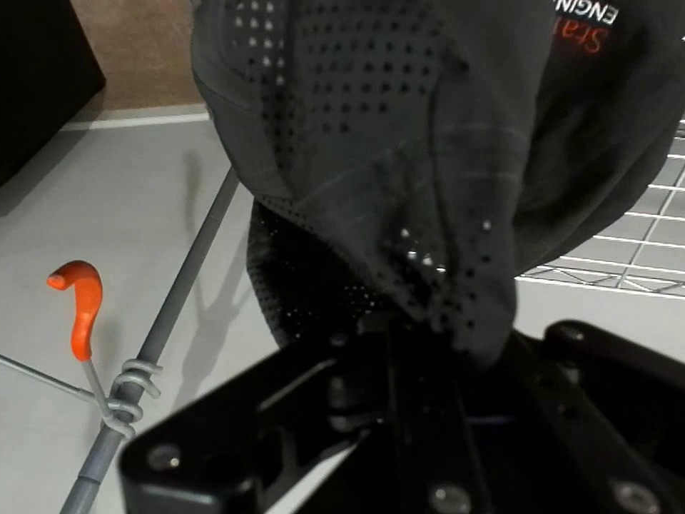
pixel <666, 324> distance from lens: 0.814 m
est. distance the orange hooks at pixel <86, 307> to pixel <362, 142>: 0.399 m
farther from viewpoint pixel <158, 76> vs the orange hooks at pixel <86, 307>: pixel <158, 76>
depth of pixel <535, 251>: 0.324 m
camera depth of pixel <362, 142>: 0.134 m
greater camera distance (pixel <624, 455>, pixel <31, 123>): pixel <31, 123>
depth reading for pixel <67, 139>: 1.536 m
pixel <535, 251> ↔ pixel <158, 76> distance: 1.445 m
